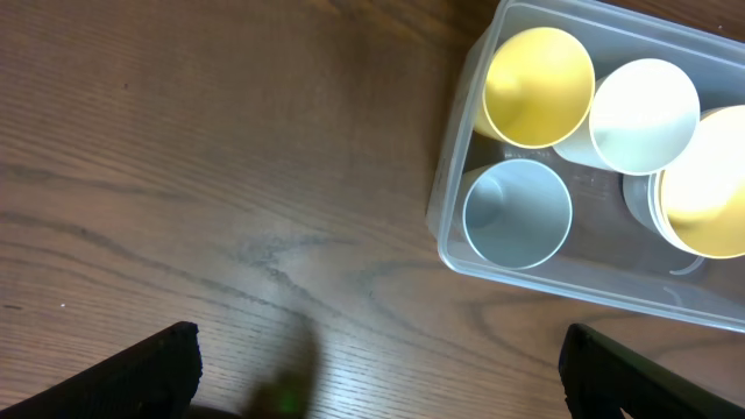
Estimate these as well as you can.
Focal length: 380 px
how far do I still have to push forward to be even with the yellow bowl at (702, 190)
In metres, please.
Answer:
Roughly 0.237 metres.
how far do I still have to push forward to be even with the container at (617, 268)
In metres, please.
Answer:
Roughly 0.230 metres.
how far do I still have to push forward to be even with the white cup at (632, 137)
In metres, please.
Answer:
Roughly 0.195 metres.
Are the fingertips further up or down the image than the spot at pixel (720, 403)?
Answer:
The fingertips are further up in the image.
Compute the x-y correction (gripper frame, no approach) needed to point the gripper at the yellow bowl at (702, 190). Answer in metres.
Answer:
Move the gripper 0.291 metres to the right and 0.059 metres down.
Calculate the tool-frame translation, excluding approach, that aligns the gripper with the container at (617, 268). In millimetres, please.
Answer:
The alignment correction needed for the container at (617, 268) in the tool frame is 234 millimetres to the right and 138 millimetres down.
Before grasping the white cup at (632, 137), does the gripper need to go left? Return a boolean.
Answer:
False
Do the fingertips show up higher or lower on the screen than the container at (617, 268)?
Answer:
In the frame, the fingertips appear lower than the container at (617, 268).
